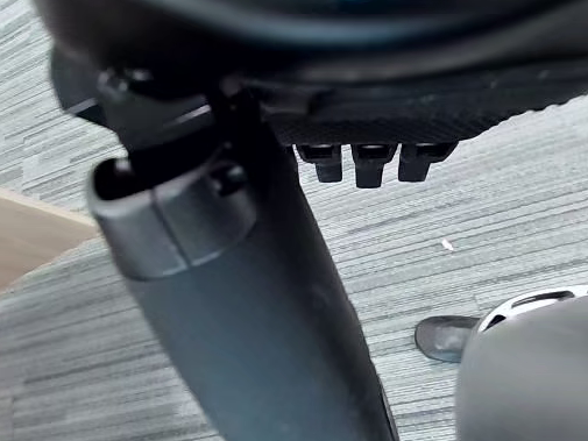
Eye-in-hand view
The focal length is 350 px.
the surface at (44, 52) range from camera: 106.2 centimetres
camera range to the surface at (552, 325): 15.7 centimetres
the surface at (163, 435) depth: 67.0 centimetres
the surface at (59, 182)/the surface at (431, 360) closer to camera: the surface at (431, 360)
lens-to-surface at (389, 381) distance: 55.7 centimetres
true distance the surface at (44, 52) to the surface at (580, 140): 133.6 centimetres
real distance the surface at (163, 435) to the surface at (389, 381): 43.6 centimetres
